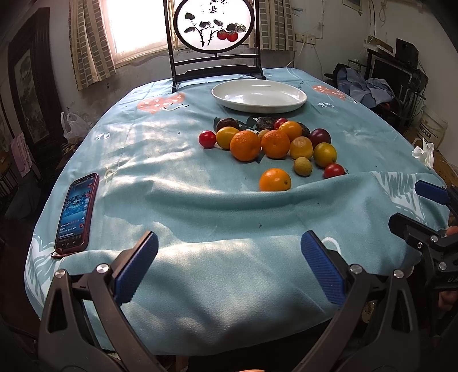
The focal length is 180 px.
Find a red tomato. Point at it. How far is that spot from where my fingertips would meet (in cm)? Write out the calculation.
Where the fingertips would meet: pixel (228, 227), depth ≈ 13.1 cm
Red tomato: pixel (207, 138), depth ≈ 28.3 cm
Ahead = object depth - fingertip depth = 28.3 - 13.1 = 15.2 cm
Right of the fingertips ≈ -3.5 cm
Down from the fingertips ≈ -10.5 cm
Distance = sqrt(ahead^2 + right^2 + down^2) = sqrt(15.2^2 + (-3.5)^2 + (-10.5)^2) = 18.8 cm
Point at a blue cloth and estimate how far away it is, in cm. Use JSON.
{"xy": [229, 279], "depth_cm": 13.1}
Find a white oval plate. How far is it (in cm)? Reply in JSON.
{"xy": [256, 96], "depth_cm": 45.8}
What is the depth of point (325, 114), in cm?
37.7
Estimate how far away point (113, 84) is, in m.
0.987
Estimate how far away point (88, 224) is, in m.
0.188
